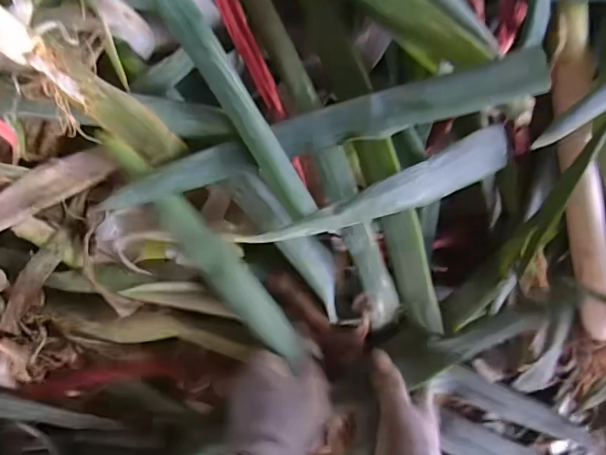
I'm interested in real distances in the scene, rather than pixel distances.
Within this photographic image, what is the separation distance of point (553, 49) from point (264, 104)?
25.0 cm

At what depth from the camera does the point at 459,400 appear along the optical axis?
0.481 meters

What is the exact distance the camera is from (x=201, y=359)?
444mm

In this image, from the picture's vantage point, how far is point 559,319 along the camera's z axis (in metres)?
0.439

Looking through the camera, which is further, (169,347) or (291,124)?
(169,347)

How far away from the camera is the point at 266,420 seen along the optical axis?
329 mm

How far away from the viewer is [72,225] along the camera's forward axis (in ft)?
1.231

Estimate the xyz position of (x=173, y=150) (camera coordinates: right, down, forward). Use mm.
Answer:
(-98, -58, 355)

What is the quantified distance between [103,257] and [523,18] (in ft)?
1.305

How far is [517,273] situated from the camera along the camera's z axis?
16.33 inches

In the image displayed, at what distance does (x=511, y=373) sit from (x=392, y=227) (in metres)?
0.220

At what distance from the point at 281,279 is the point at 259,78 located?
0.164 meters

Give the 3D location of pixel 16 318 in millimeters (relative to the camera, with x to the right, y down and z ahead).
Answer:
(-252, 80, 413)

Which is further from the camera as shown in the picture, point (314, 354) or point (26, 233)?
point (314, 354)

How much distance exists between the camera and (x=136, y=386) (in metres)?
0.446

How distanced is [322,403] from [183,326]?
143 millimetres

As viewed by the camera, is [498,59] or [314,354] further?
[314,354]

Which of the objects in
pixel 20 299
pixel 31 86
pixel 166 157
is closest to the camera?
pixel 31 86

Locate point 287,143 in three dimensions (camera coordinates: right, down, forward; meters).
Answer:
(-0.012, -0.065, 0.364)

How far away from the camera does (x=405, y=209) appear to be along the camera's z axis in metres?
0.367

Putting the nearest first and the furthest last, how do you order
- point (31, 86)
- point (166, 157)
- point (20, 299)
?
point (31, 86), point (166, 157), point (20, 299)

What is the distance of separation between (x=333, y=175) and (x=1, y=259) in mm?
288

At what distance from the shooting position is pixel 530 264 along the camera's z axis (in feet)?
1.368
